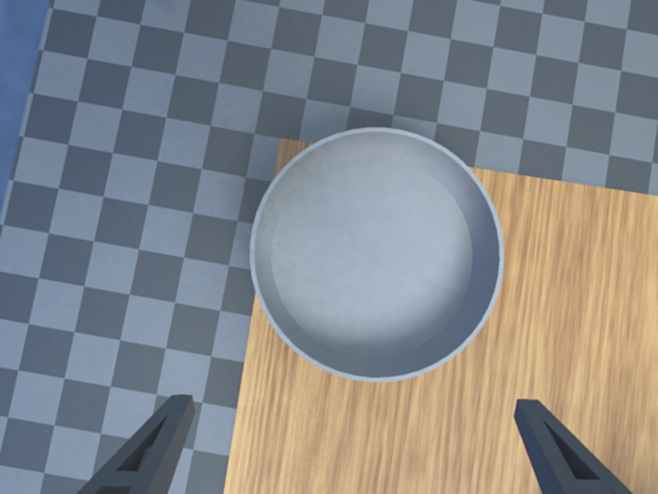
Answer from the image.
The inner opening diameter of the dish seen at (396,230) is 8.7 centimetres.
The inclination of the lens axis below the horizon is 86°.
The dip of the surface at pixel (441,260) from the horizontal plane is 0°.
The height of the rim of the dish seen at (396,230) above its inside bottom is 1.7 centimetres.
